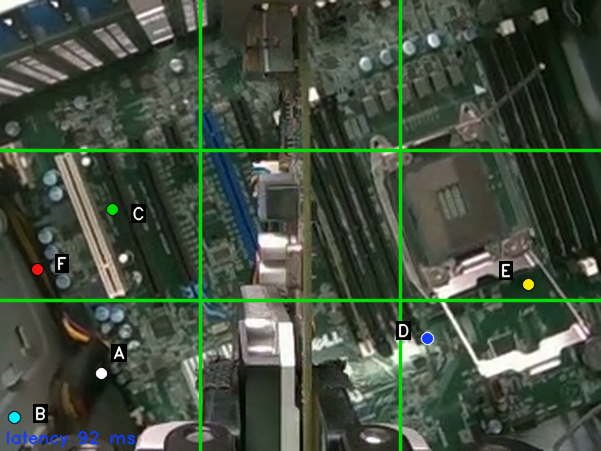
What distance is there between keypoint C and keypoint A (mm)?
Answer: About 93 millimetres
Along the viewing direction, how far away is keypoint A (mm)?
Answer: About 339 millimetres
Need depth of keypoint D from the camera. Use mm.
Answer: About 412 millimetres
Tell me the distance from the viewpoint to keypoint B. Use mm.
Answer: About 290 millimetres
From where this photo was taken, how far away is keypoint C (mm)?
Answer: About 382 millimetres
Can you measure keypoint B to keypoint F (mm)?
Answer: About 105 millimetres
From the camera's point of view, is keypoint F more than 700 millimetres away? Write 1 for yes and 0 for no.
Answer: 0
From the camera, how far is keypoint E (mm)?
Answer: About 417 millimetres
